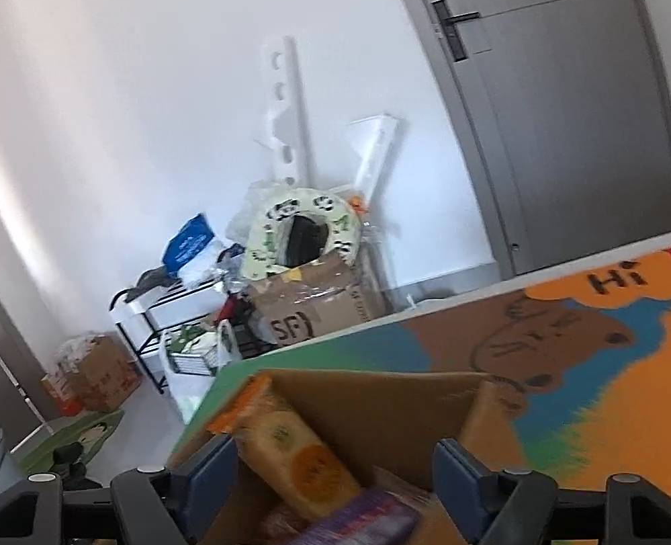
Of the orange snack packet located at 297,462 and the cardboard box located at 480,422, the camera is closer to the cardboard box.
Between the point at 513,64 and the cardboard box located at 480,422, the distance is 6 feet.
The estimated depth of the point at 513,64 from the camera is 5 feet.
The Euclidean distance from the point at 426,156 to the orange snack packet located at 297,462 measures 5 feet.
From the lens, the point at 483,17 is about 5 feet away.
The estimated depth of the point at 361,218 from the camera is 5 feet.
